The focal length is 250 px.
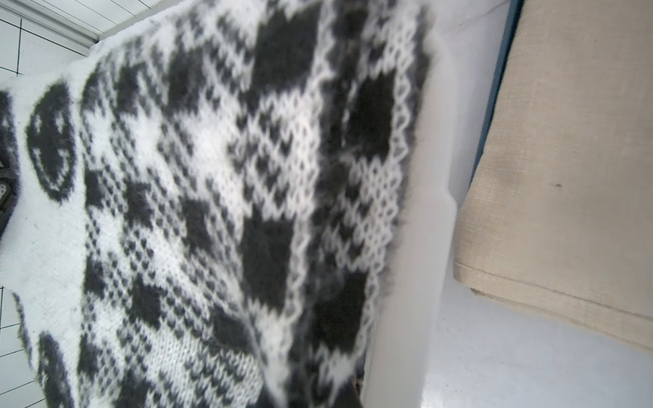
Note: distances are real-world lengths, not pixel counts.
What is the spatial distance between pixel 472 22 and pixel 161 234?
22.0 centimetres

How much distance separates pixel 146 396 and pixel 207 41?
0.467 ft

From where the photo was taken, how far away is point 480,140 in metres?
0.158

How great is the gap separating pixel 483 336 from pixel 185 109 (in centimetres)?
19.7

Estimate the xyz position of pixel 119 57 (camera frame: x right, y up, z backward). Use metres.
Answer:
(-0.086, 0.056, -0.097)

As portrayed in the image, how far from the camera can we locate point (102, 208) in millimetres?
114

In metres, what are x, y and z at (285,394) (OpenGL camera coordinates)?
(-0.010, -0.044, -0.060)

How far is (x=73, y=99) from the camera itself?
0.119 metres

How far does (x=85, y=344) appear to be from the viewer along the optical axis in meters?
0.127

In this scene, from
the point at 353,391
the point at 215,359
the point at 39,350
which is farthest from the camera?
the point at 39,350

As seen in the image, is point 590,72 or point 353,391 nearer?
point 353,391

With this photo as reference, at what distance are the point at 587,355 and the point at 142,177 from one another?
0.234 metres

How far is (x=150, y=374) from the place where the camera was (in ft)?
0.355

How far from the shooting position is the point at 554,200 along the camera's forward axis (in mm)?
134

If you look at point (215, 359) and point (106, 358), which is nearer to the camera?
point (215, 359)

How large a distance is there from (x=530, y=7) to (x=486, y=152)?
0.252 ft

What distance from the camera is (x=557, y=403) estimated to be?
14.4cm

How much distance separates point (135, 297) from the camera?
0.109 m

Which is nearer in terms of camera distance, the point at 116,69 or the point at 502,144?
the point at 116,69

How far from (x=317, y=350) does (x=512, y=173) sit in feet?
0.460

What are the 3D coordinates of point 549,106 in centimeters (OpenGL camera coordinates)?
(11.8, 4.8, -13.9)

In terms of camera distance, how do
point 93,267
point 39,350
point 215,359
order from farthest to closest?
point 39,350, point 93,267, point 215,359

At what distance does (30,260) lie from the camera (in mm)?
147
